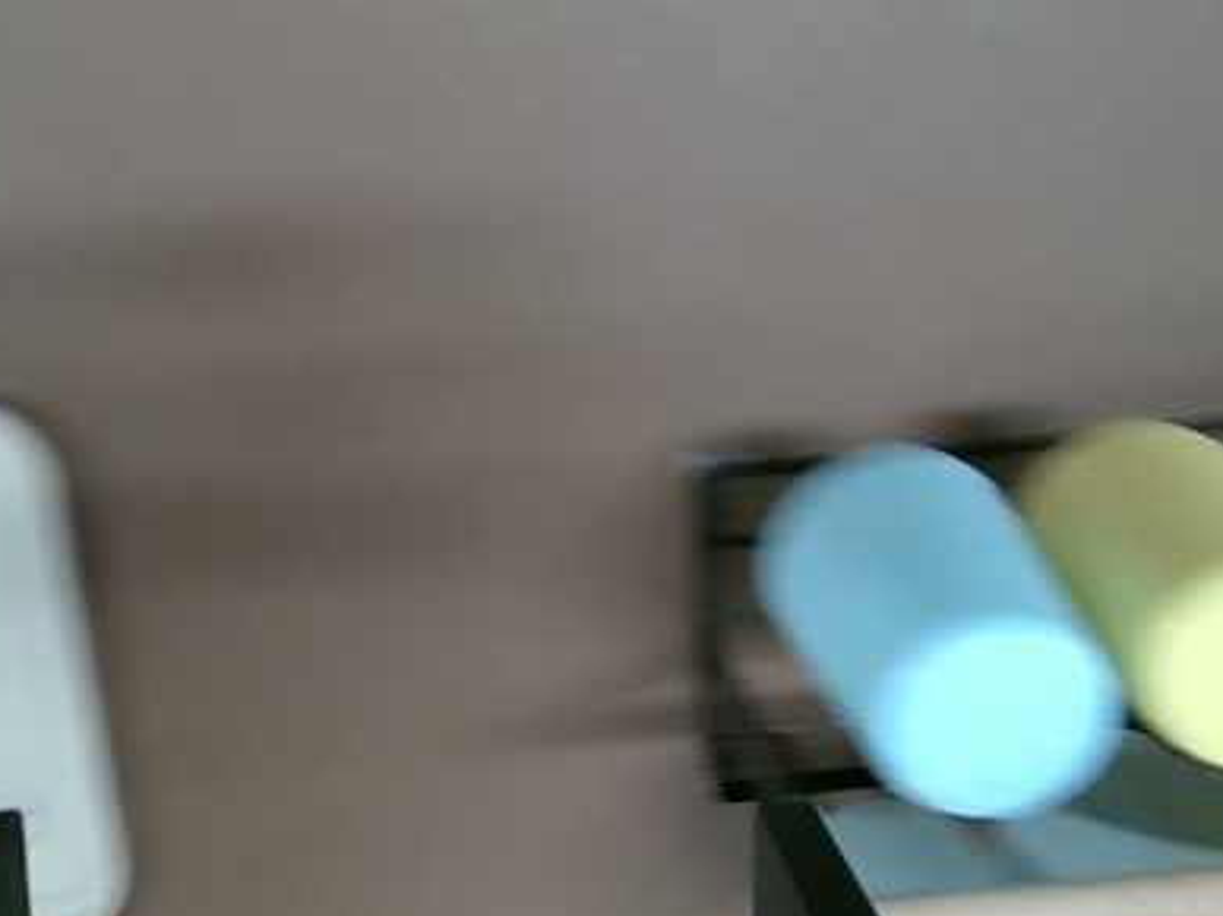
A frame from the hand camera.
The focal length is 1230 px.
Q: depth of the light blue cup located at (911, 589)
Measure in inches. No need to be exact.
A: ~13 in
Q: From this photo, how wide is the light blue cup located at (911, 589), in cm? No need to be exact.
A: ~7 cm
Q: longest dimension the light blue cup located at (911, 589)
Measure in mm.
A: ~116 mm
